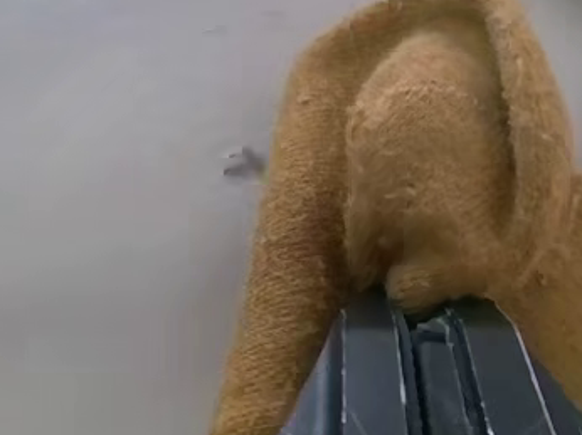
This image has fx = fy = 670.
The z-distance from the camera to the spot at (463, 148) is 91 millimeters.
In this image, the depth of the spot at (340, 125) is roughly 106 millimeters.
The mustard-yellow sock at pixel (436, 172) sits 89 millimeters from the camera.
